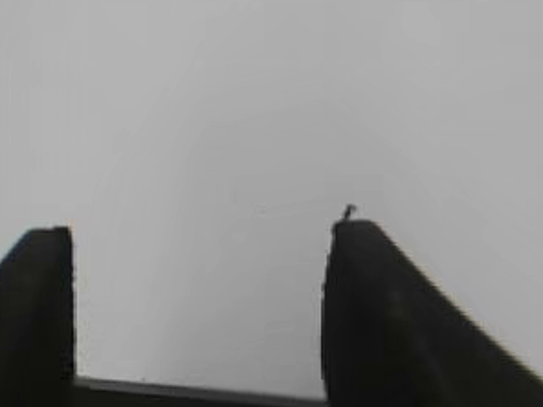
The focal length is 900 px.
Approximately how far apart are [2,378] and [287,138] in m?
0.269

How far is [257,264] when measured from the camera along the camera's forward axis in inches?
12.93

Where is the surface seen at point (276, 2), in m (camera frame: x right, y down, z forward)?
(0.002, -0.083, 0.369)

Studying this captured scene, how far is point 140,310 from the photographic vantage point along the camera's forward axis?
1.048 ft

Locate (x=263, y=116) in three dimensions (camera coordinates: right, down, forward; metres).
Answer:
(-0.003, -0.034, 0.350)

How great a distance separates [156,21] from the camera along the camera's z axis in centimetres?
36.2

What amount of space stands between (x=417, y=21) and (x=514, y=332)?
0.129 metres

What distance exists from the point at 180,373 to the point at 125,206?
0.064 m

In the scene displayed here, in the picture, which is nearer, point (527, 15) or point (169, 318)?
point (169, 318)

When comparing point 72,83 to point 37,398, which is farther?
point 72,83

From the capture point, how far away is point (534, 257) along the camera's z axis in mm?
337

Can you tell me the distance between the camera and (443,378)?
85 millimetres

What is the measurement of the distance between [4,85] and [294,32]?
11.9 cm

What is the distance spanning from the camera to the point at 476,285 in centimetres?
33.2

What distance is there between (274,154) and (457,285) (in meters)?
0.081

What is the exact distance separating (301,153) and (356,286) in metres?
0.244

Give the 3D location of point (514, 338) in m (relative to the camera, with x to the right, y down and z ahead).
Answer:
(0.084, 0.046, 0.326)

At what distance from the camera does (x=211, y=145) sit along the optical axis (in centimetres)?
34.4

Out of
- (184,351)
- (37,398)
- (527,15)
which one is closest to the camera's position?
(37,398)

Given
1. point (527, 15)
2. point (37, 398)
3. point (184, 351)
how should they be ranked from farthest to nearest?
point (527, 15)
point (184, 351)
point (37, 398)

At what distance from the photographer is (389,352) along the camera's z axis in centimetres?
9.2

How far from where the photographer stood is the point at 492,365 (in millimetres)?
88
